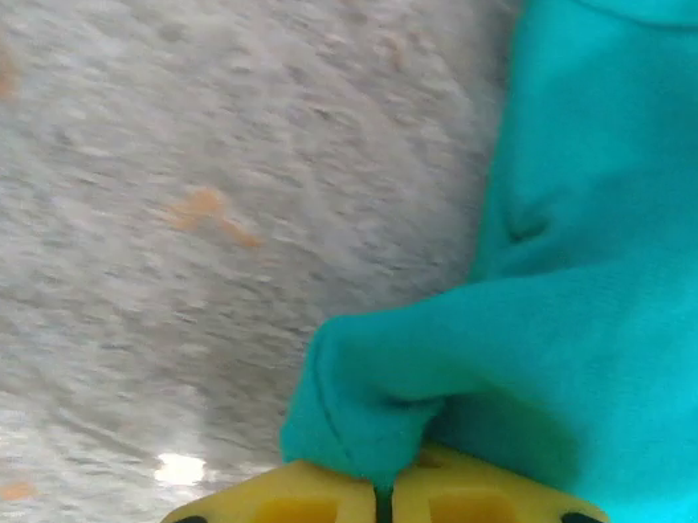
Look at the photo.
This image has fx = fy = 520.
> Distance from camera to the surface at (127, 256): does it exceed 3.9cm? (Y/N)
Y
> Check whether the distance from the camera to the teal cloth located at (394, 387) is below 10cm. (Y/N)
Y
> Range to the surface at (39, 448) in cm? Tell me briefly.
Somewhere near 9.3cm.
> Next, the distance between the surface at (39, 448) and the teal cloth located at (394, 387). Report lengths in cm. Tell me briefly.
I'd say 6.5cm.
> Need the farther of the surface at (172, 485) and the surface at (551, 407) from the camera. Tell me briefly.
the surface at (172, 485)
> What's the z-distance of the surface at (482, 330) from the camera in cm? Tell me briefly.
Depth: 7.2cm.
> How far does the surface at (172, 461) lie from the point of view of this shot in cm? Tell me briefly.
Roughly 9.5cm.
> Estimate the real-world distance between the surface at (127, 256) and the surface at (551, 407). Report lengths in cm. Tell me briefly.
Around 6.9cm.
